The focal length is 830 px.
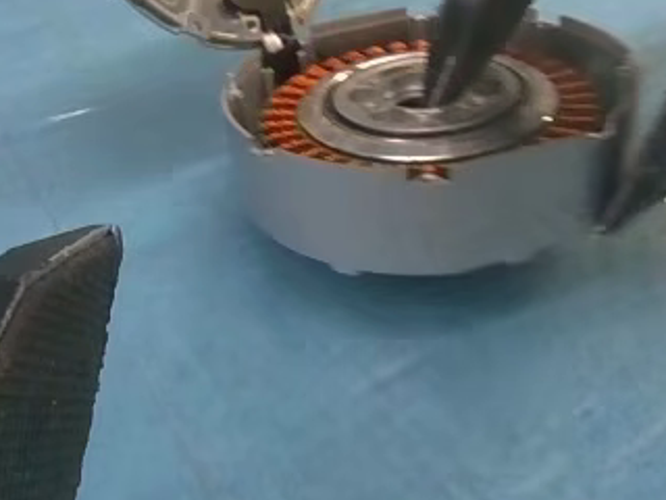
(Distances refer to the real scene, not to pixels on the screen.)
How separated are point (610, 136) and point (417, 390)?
6.4 cm

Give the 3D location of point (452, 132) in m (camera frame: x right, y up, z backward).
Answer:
(0.026, 0.025, -0.175)

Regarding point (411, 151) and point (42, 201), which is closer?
point (411, 151)

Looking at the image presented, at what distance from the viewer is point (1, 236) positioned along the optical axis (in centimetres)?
20.3

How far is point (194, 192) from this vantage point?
0.695 feet

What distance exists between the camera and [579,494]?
0.15 m

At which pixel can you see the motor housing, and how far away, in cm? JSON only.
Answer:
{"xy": [411, 196], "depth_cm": 15.8}

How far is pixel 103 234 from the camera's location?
9.8cm

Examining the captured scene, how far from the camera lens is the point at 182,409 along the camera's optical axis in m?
0.16

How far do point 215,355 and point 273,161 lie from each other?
0.138ft

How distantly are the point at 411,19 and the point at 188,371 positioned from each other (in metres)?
0.11

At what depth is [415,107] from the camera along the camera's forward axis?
184mm

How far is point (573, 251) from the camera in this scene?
0.626 ft

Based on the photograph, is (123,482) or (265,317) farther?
(265,317)

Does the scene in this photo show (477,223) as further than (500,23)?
No

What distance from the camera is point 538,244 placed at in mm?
167

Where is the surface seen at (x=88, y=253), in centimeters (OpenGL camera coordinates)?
(-2.8, 0.0, -9.3)

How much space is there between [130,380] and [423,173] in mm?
72
